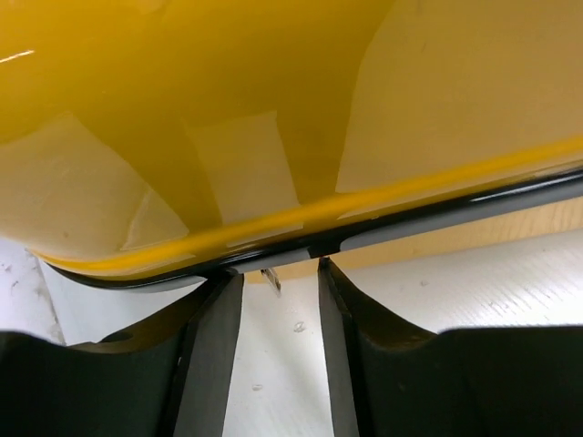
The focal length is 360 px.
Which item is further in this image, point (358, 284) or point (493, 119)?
point (358, 284)

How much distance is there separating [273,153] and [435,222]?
0.05 meters

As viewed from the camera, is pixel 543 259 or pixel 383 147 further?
pixel 543 259

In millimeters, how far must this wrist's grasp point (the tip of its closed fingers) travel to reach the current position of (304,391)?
110

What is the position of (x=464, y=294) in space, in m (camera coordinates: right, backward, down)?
(0.102, -0.213, 0.044)

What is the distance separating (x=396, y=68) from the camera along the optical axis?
68mm

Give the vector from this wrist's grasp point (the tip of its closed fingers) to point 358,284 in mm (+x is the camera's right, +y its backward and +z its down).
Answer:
(47, -84, 22)

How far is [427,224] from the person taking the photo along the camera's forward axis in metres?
0.11

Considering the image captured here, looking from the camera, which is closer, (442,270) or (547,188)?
(547,188)

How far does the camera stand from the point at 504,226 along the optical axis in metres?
0.21

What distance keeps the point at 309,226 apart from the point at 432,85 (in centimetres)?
4.9

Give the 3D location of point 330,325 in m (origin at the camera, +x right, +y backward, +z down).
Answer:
(0.011, -0.105, 0.030)

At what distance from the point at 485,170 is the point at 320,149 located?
45mm

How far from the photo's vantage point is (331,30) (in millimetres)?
61

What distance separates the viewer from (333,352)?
95mm

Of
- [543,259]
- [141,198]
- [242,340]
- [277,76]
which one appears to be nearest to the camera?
[277,76]

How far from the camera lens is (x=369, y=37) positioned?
6.3 centimetres

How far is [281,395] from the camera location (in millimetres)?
221

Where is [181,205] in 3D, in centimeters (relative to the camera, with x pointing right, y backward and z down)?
(-2.9, -9.3, -0.4)

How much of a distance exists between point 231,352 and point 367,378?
0.08 meters

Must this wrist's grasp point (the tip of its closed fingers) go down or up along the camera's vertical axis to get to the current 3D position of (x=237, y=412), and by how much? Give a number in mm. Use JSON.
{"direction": "down", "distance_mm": 102}

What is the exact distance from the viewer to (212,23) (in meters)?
0.06

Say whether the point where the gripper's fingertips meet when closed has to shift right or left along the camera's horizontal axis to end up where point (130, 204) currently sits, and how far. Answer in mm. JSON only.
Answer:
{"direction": "left", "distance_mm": 36}

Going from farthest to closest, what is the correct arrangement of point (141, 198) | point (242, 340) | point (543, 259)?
point (242, 340)
point (543, 259)
point (141, 198)

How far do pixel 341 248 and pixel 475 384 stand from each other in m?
0.08

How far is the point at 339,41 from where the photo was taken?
0.207ft

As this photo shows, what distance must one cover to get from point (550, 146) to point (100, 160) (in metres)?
0.11
